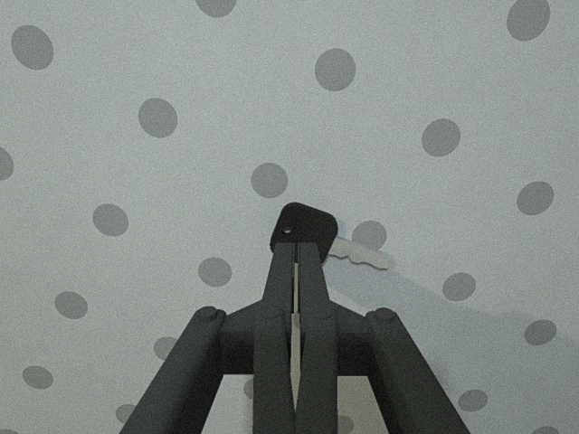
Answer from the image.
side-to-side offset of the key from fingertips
Taken left-right from the claw, the key is located 0.9 centimetres to the right.
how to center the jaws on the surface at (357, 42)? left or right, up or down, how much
For the TCP to aim directly at the surface at (357, 42), the required in-plane correction is 1.9 centimetres to the right and 7.0 centimetres up.
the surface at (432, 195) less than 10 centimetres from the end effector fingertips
yep
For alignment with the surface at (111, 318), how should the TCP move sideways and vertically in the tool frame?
The gripper is lined up with the surface at (111, 318) once it moves 7.7 centimetres to the left and 3.6 centimetres down.
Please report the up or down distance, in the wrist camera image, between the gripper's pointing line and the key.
In end-effector coordinates, the vertical delta from the gripper's pointing axis to the key is 0.5 centimetres up.
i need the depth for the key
The key has a depth from the camera of 15.3 centimetres.
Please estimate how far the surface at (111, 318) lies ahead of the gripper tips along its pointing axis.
Looking down the gripper's axis, the fingertips are behind the surface at (111, 318) by 1.4 centimetres.
